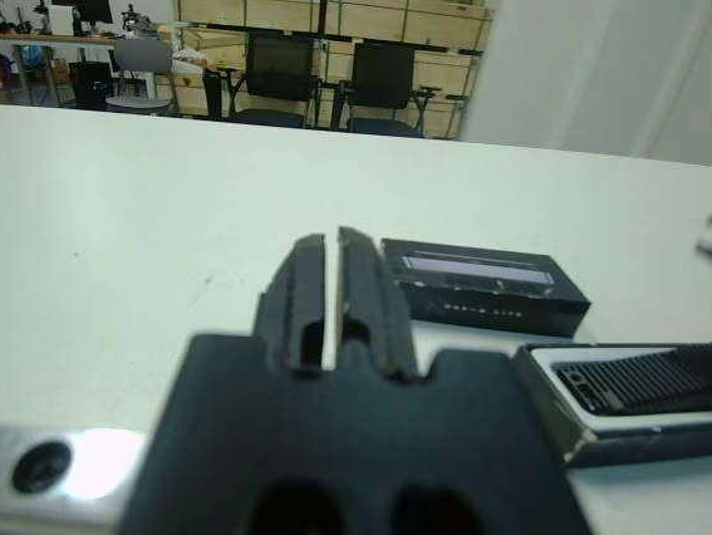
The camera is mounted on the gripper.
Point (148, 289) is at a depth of 20.7 cm.
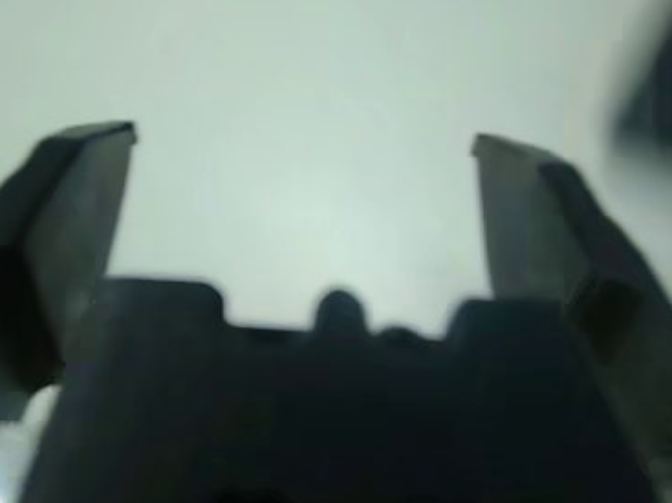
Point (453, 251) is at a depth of 20.3 cm.
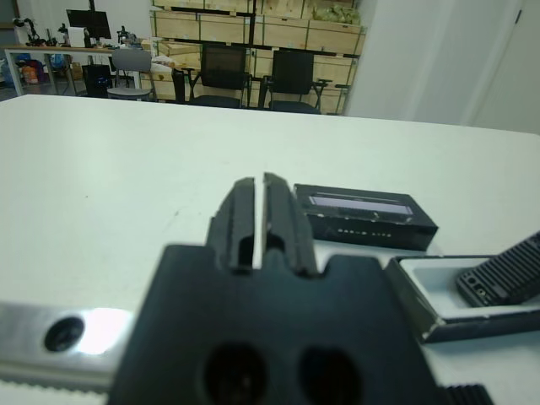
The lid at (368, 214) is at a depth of 20.1 cm.
